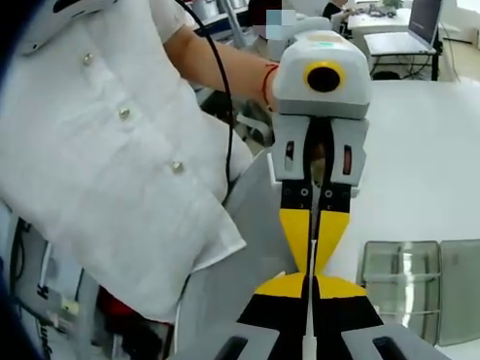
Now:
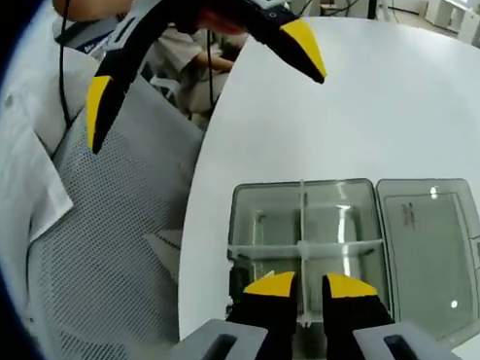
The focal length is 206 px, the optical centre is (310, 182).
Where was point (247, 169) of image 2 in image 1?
[361, 227]
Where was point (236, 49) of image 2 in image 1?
hidden
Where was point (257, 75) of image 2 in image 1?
hidden
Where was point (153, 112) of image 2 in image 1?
hidden
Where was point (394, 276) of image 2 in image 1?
[444, 294]
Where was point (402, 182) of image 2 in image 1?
[454, 241]
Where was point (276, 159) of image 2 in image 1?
[380, 221]
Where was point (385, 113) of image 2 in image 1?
[448, 186]
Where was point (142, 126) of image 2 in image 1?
hidden
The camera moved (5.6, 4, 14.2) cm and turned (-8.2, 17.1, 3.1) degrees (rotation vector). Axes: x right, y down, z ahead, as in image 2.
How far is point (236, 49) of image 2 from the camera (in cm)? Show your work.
In image 1: hidden, so can't triangulate
Estimated depth ≈ 73.9 cm
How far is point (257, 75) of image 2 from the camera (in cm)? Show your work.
In image 1: hidden, so can't triangulate
Estimated depth ≈ 32.5 cm
